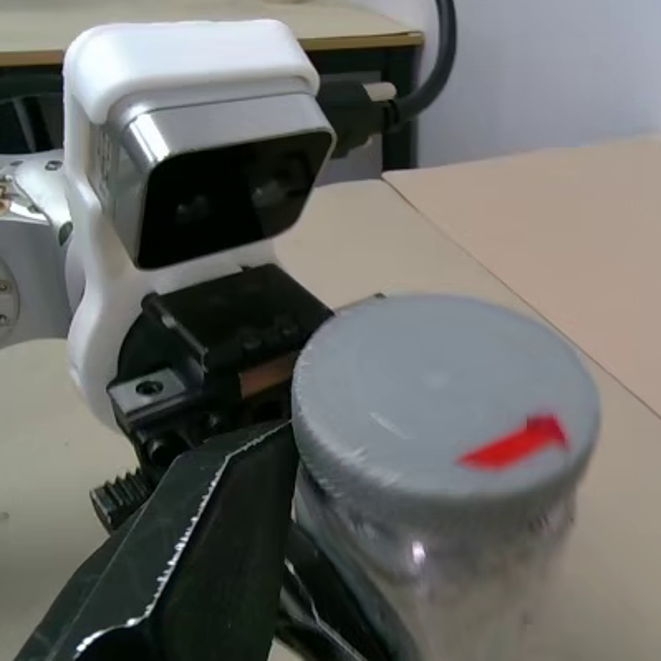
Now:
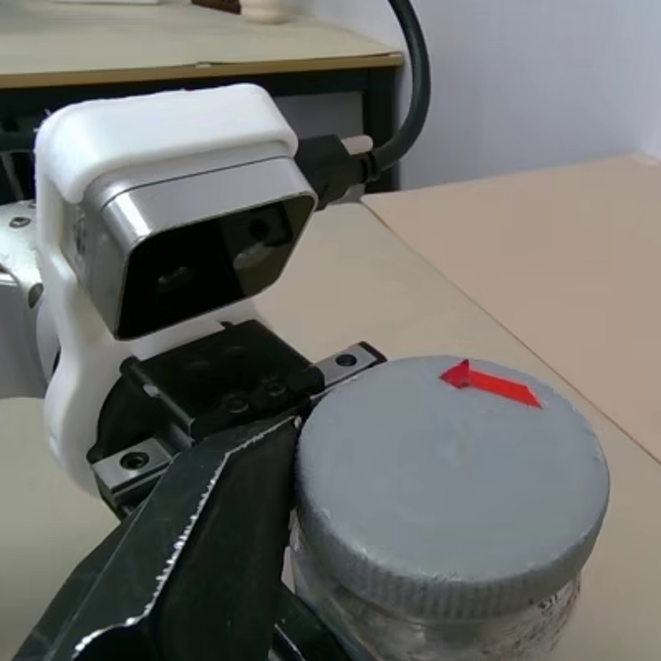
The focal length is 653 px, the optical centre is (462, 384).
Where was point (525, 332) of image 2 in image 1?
[544, 305]
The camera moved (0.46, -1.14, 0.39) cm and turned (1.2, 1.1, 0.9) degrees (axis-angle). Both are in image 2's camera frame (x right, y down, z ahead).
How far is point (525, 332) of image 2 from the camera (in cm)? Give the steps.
Match in image 1: (544, 305)
Lens distortion: small
Corrected for the turn = (544, 305) rotated by (-1.2, -1.1, -0.9) degrees = (530, 318)
Shift in y = 318 - 332 = -14 px
Pixels from centre = 318 - 384 = -66 px
Depth = (focal length · move down - pixels from centre · move ahead) / shift = (653 · (-1.14) - (-66) · 0.39) / (-14) = (-744.42 - (-25.74)) / (-14) = -718.68 / (-14) = 51.3 cm
